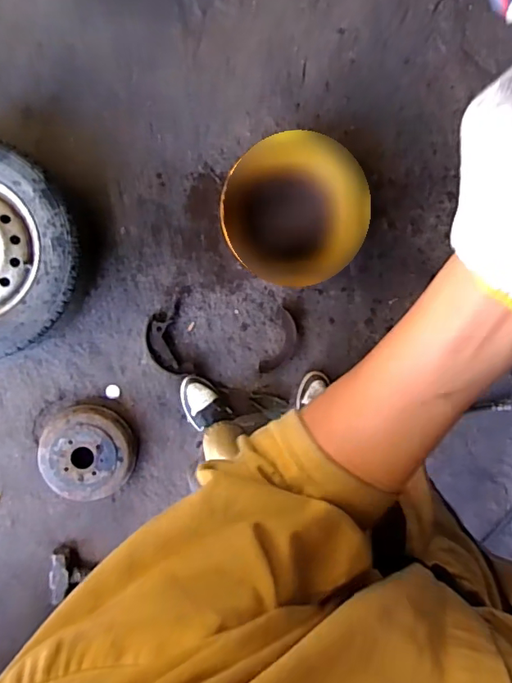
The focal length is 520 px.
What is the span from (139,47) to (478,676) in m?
1.572

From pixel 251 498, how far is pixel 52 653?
128 mm

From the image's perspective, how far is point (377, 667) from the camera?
24.2 cm

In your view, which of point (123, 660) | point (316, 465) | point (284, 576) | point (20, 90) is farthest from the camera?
point (20, 90)

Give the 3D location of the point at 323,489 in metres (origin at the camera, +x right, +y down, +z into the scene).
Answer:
(0.041, 0.090, 0.313)

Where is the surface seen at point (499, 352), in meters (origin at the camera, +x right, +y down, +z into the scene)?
(0.116, 0.005, 0.251)

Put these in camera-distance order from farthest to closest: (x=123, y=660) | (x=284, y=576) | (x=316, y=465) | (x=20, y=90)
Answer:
1. (x=20, y=90)
2. (x=316, y=465)
3. (x=284, y=576)
4. (x=123, y=660)

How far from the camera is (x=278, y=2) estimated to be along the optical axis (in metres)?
1.439

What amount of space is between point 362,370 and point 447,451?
1354mm

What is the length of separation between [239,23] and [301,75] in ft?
0.714

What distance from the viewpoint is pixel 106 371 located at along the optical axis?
1428 mm

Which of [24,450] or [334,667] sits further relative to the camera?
[24,450]

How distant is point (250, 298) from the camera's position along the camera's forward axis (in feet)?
4.751

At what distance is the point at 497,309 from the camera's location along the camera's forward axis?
23.6 centimetres

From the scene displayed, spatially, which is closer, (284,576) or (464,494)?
(284,576)

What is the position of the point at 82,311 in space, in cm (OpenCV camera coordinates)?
(-48.3, -8.2, 142.5)

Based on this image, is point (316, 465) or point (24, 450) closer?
point (316, 465)

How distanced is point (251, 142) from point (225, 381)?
0.675 metres

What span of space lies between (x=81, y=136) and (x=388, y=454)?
1.401 metres

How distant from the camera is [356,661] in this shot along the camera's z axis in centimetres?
23.9

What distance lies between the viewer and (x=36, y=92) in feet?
4.610

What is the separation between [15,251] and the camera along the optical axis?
4.164 feet

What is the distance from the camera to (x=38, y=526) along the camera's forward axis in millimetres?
1444
